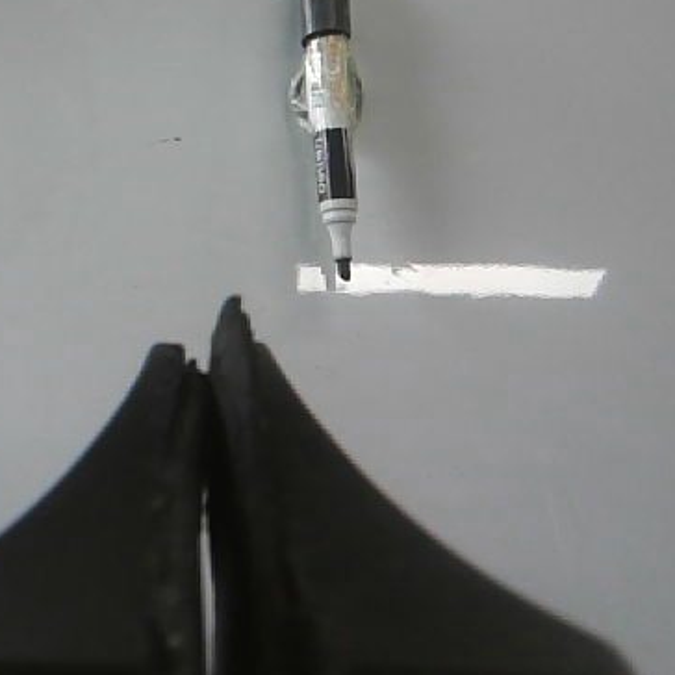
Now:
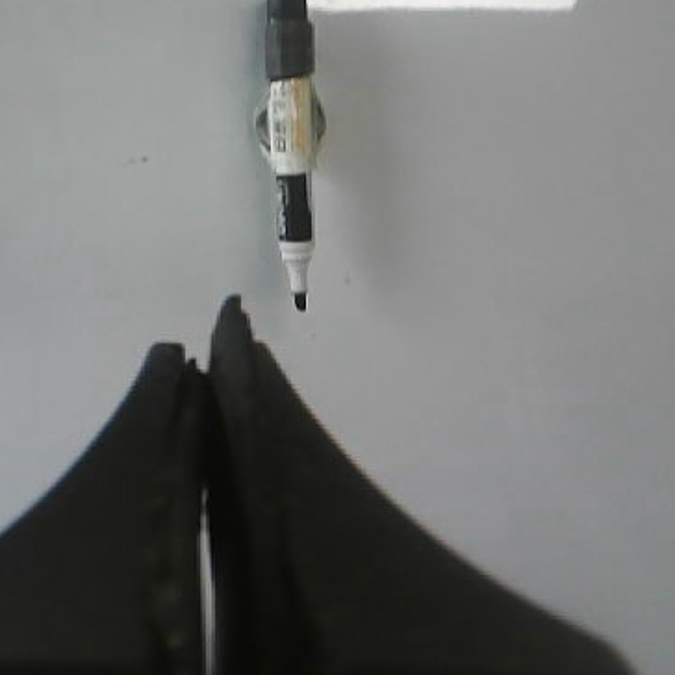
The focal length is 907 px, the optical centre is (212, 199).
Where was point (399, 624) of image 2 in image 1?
on the gripper
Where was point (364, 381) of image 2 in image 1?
[417, 383]
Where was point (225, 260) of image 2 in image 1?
[260, 242]
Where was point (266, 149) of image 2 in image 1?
[303, 118]
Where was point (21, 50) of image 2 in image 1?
[58, 30]
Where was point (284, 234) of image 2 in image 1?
[325, 192]
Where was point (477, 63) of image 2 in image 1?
[514, 43]
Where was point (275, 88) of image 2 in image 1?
[311, 47]
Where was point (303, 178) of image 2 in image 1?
[343, 134]
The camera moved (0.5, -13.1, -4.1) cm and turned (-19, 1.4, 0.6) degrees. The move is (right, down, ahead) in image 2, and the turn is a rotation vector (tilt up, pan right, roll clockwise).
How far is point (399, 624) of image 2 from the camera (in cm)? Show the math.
Same point in image 1: it moves with the camera, so can't triangulate
Depth by eye ≈ 6.1 cm
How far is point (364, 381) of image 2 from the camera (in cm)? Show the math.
Same point in image 1: (417, 383)
Lens distortion: small
Without the rotation = (417, 383) rotated by (19, -1.4, -0.6) degrees = (392, 77)
Disparity in y = 77 - 381 = -304 px
Pixels from centre = 77 - 199 = -122 px
Depth = (focal length * move down - pixels from centre * move ahead) / disparity = (907 * (-13.1) - (-122) * (-4.1)) / (-304) = (-11881.7 - 500.2) / (-304) = -12381.9 / (-304) = 40.7 cm
